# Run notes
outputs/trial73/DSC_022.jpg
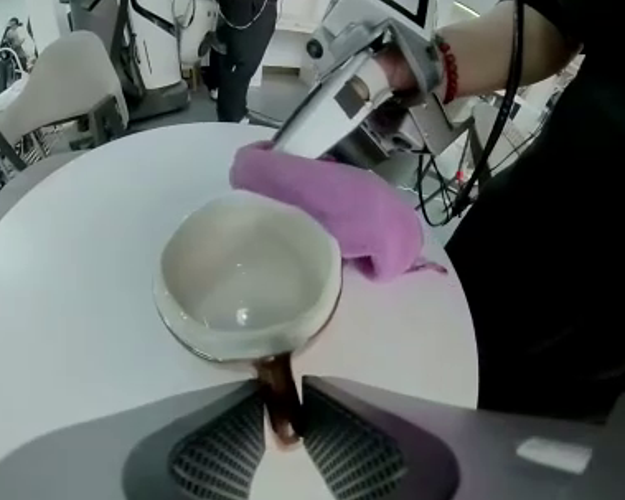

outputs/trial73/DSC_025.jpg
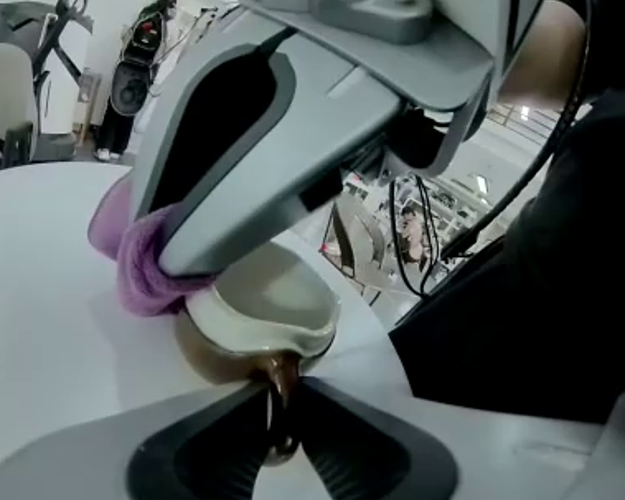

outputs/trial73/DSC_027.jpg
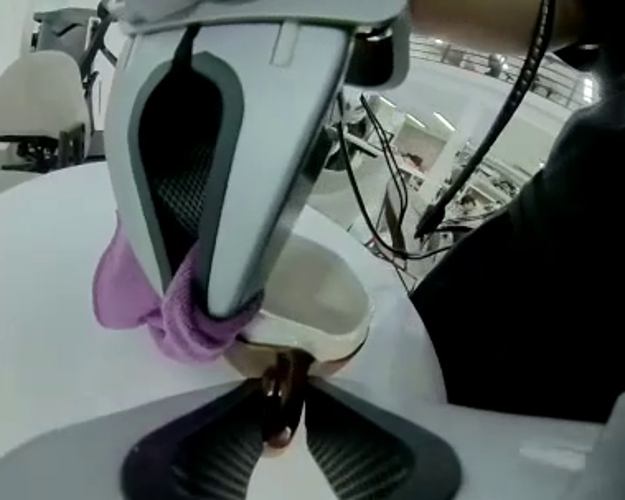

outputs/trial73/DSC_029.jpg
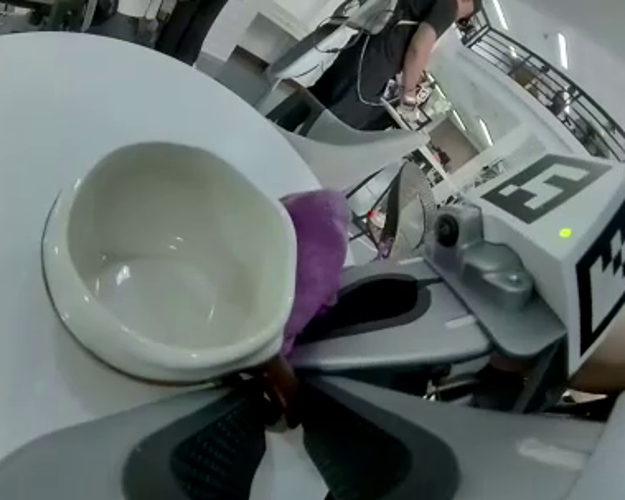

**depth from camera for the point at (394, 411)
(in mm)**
70

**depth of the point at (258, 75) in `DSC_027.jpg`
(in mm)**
73

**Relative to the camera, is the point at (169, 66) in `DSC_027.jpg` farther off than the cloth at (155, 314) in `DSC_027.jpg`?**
no

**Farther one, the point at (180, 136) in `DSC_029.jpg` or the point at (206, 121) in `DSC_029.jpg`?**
point at (206, 121) in `DSC_029.jpg`

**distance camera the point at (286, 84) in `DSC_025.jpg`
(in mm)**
85

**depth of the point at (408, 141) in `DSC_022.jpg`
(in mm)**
193

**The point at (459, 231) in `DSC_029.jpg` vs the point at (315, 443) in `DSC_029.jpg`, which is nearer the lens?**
point at (315, 443) in `DSC_029.jpg`

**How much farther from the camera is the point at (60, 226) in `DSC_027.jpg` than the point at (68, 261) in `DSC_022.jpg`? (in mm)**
31

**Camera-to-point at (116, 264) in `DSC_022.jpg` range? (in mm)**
153

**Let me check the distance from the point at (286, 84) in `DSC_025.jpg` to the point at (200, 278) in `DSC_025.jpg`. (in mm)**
87

